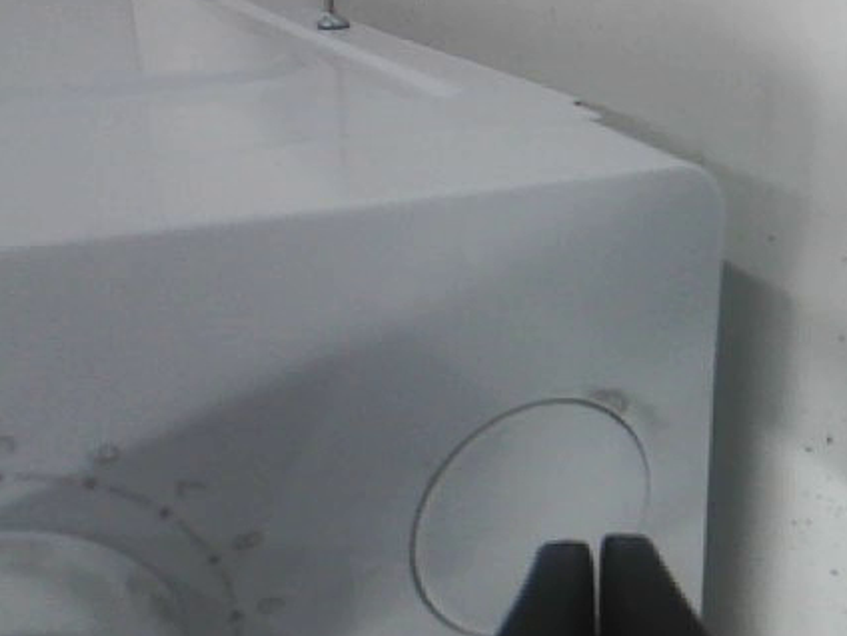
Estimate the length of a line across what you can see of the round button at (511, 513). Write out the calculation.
Physical size: about 3.2 cm
Edge pixels: (414, 581), (632, 429)
Size in the image = sqrt((632 - 414)^2 + (581 - 429)^2) = 266 px
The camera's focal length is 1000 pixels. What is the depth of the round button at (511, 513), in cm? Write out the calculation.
Distance from the camera = focal length * physical size / size in the image = 1000 * 3.2 / 266 = 12.0 cm
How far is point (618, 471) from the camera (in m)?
0.127
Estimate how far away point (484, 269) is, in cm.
11.0
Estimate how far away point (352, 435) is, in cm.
11.0
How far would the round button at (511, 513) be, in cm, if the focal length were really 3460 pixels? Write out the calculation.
Distance from the camera = focal length * physical size / size in the image = 3460 * 3.2 / 266 = 41.6 cm
